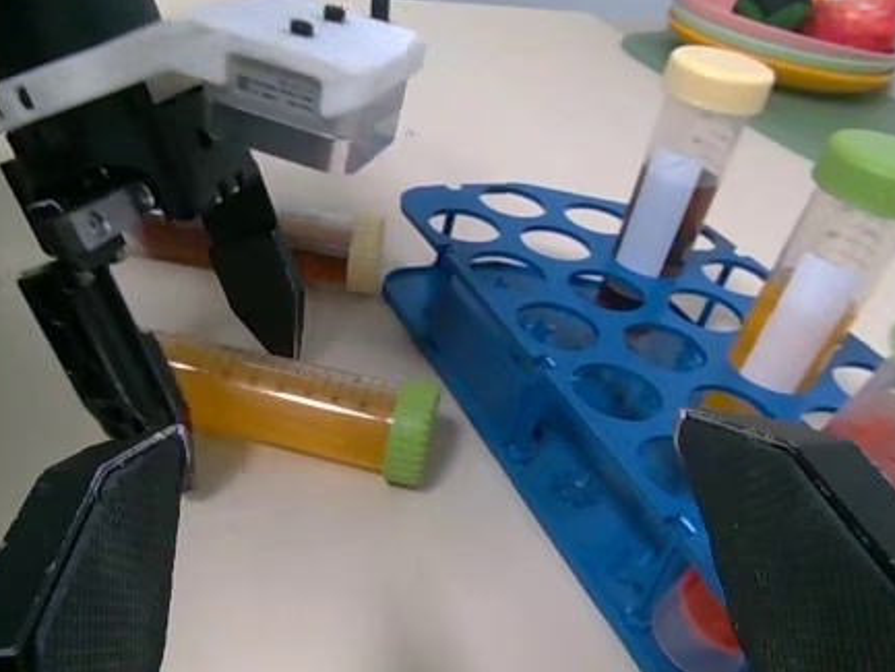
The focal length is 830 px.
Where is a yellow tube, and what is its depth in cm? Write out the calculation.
Position in the image: (371, 424)
Edge pixels: (282, 448), (299, 363)
Size in pixels = sqrt((299 - 282)^2 + (448 - 363)^2) = 87 px
Physical size ≈ 2.7 cm
Distance = focal length * physical size / size in pixels = 830 * 2.7 / 87 = 25.8 cm
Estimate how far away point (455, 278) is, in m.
0.296
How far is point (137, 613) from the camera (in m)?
0.083
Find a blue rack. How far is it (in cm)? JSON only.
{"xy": [573, 387], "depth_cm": 24.5}
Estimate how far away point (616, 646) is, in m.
0.228
